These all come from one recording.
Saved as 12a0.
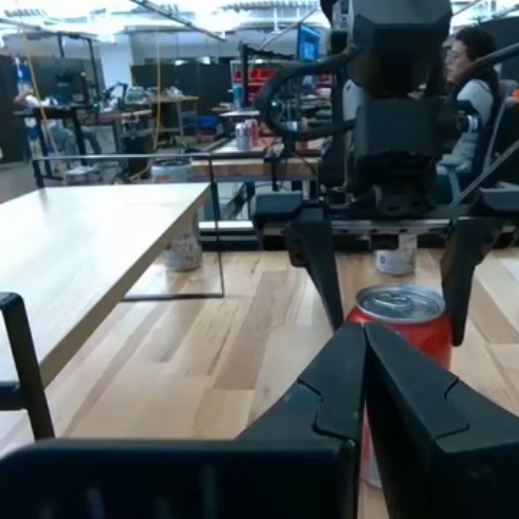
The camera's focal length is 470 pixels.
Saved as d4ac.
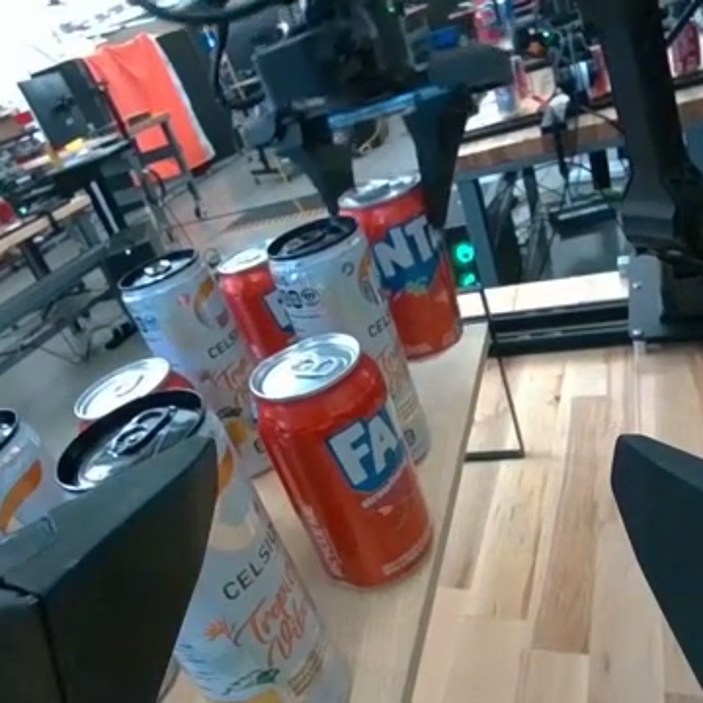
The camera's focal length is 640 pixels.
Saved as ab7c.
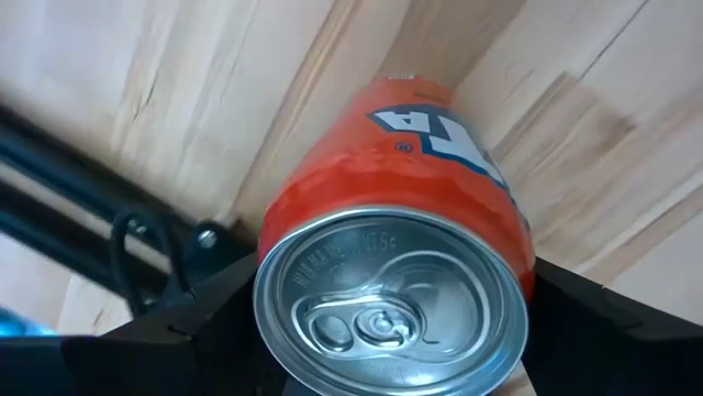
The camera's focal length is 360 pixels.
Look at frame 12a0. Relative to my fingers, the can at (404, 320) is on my right.
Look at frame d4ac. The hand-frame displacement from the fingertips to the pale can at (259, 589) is 5 cm to the left, 10 cm down and 9 cm forward.
